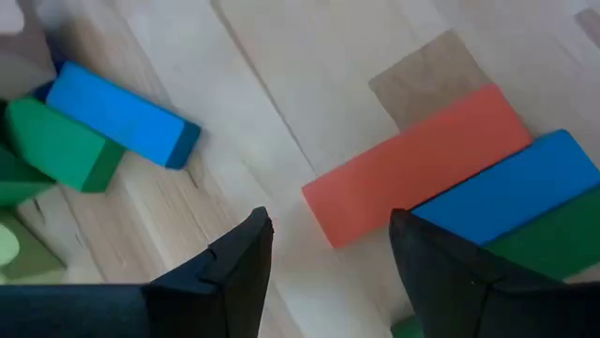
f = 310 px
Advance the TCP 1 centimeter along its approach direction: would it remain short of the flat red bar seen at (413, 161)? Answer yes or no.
yes
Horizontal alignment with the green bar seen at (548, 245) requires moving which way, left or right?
right
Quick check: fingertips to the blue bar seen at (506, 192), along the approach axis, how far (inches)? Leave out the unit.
0.5
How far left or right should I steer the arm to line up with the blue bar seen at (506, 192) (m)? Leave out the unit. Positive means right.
+0.070
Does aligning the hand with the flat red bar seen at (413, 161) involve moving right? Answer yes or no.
yes
